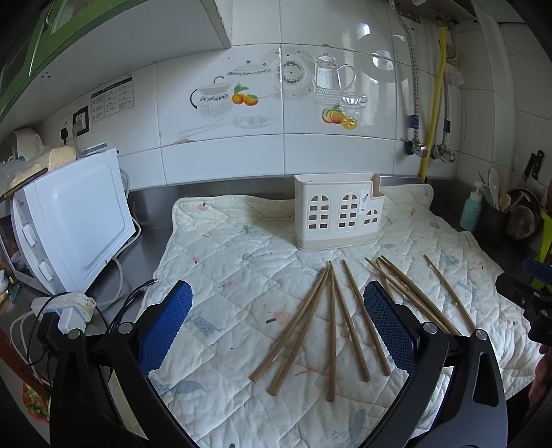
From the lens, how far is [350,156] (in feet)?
1.783

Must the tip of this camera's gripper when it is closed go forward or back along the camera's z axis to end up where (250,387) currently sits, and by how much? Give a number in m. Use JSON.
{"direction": "forward", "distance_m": 0.052}

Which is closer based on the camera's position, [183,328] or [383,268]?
[183,328]

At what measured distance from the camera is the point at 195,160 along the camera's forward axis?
1.687ft

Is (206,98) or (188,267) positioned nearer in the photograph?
(188,267)

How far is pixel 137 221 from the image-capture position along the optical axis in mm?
543

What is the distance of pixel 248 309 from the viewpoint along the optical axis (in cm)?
29.2

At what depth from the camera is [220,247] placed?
17.57 inches

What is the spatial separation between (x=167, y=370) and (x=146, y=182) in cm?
51.0

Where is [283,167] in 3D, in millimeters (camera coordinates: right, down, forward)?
(14, -144, 545)

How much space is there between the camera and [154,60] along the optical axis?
352 millimetres

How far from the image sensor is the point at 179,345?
0.227 meters

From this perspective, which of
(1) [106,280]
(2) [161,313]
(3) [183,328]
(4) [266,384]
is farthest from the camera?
(1) [106,280]

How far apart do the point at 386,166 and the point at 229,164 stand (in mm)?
453

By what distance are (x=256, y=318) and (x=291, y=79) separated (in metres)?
0.522

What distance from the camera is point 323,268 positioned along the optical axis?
37.6 cm

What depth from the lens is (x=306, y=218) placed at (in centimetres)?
40.5

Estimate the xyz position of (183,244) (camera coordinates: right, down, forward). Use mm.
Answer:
(-222, 50, 460)

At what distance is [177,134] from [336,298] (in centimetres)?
52.4

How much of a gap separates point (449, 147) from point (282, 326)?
2.541 feet

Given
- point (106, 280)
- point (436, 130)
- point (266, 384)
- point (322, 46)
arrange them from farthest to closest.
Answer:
point (436, 130) > point (322, 46) > point (106, 280) > point (266, 384)

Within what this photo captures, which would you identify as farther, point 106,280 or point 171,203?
point 171,203

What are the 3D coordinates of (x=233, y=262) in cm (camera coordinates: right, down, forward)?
(-8.5, 7.6, 39.8)

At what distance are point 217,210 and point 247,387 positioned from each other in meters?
0.432

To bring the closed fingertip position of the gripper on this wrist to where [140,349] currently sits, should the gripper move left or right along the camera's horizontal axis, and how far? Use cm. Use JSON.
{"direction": "left", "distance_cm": 5.0}

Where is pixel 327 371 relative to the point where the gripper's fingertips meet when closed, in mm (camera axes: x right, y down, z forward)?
(58, 139, 68)

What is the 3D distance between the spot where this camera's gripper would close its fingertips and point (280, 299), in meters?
0.199
